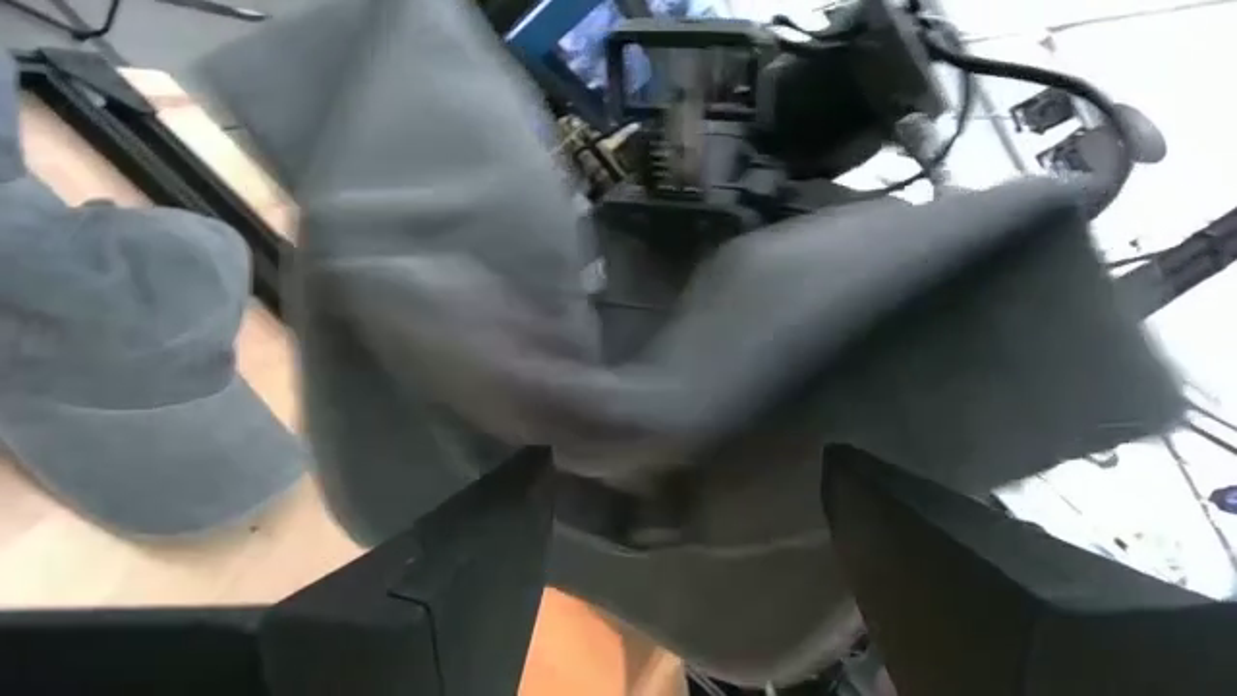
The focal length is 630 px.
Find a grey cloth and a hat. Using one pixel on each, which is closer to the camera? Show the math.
Grey cloth: pixel (913, 331), depth ≈ 11.4 cm
Hat: pixel (140, 426), depth ≈ 34.1 cm
Compare the depths: 11.4 < 34.1
Answer: grey cloth
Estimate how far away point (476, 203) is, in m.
0.12
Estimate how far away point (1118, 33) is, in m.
2.94
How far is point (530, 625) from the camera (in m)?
0.09
